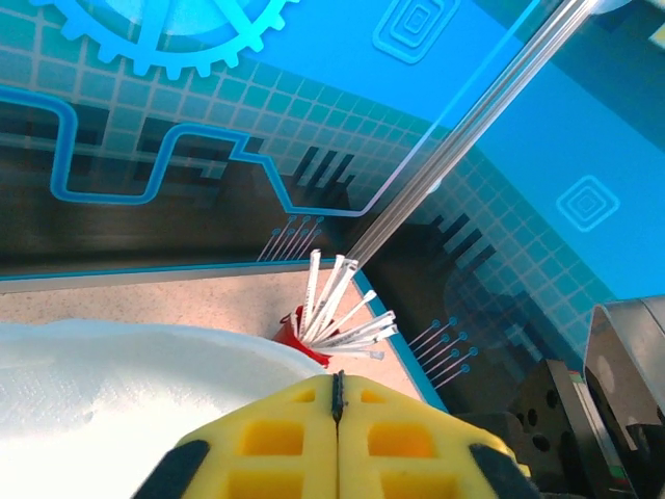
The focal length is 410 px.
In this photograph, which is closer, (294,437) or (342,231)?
(294,437)

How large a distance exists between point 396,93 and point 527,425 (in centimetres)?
60.2

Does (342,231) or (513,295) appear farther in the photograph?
(342,231)

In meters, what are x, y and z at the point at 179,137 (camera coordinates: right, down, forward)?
(-0.206, -0.149, 0.541)

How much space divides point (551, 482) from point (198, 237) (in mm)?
671

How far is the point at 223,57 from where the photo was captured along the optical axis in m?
0.484

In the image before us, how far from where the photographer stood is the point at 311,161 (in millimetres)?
704

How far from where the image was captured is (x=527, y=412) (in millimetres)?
165

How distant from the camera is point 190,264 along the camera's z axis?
2.522 feet

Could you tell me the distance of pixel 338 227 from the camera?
3.005ft

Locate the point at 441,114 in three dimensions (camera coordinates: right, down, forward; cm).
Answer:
(20.5, -25.3, 76.1)

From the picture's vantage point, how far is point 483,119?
2.572ft

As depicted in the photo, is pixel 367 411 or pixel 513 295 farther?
pixel 513 295

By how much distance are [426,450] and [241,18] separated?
50.6 centimetres

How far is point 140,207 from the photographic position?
603 millimetres

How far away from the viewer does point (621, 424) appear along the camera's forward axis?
0.410 feet

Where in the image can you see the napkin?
(115,386)

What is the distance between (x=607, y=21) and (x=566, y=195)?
11.15 inches
